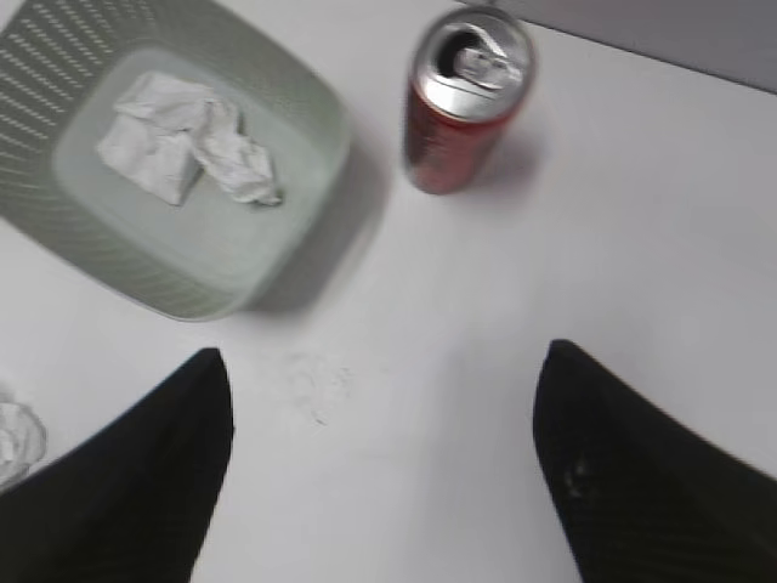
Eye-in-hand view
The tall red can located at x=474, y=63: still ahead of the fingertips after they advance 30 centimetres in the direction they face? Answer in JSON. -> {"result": false}
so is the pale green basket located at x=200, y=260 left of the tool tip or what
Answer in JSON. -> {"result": true}
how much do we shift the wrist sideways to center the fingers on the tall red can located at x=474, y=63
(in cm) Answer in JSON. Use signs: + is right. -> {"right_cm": 4.2}
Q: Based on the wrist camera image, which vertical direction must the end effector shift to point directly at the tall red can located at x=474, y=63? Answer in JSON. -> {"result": "up"}
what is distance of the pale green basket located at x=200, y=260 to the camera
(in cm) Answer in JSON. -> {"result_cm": 39.2}
